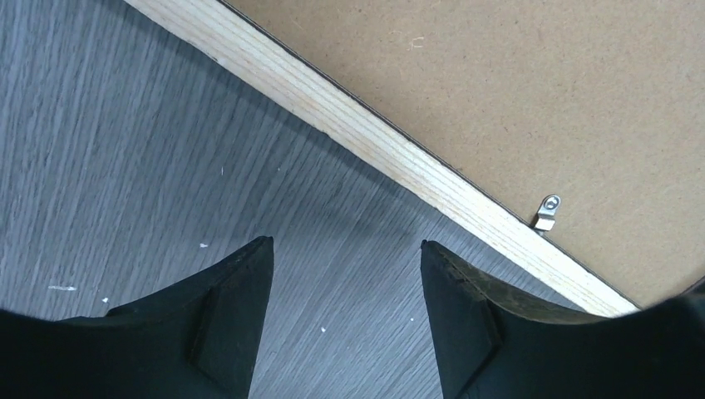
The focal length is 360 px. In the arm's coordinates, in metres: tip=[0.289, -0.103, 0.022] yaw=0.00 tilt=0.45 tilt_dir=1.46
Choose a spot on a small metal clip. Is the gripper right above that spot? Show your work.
Small metal clip: pixel (544, 220)
Going straight down, the gripper lands at: (345, 233)
Gap right in the image ≈ 0.083 m
Gap up in the image ≈ 0.010 m
Image right, in the arm's axes = (cos(yaw), sin(yaw)) = (cos(0.00), sin(0.00)) = (1.000, 0.000)
Image up, in the arm's axes = (-sin(yaw), cos(yaw)) = (0.000, 1.000)
Move = gap right · image right + gap up · image up = 0.083 · (1.000, 0.000) + 0.010 · (0.000, 1.000) = (0.083, 0.010) m
Target = tip + move = (0.289, -0.103) + (0.083, 0.010) = (0.372, -0.093) m
Distance to move = √(0.083² + 0.010²) = 0.084 m
Lined up (within 0.02 m)? 0.084 ≥ 0.02, so no
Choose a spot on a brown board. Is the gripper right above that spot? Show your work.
Brown board: pixel (544, 91)
Going straight down, the gripper lands at: (345, 233)
Gap right in the image ≈ 0.071 m
Gap up in the image ≈ 0.062 m
Image right, in the arm's axes = (cos(yaw), sin(yaw)) = (cos(0.00), sin(0.00)) = (1.000, 0.000)
Image up, in the arm's axes = (-sin(yaw), cos(yaw)) = (0.000, 1.000)
Move = gap right · image right + gap up · image up = 0.071 · (1.000, 0.000) + 0.062 · (0.000, 1.000) = (0.071, 0.062) m
Target = tip + move = (0.289, -0.103) + (0.071, 0.062) = (0.360, -0.041) m
Distance to move = √(0.071² + 0.062²) = 0.094 m
Lined up (within 0.02 m)? 0.094 ≥ 0.02, so no
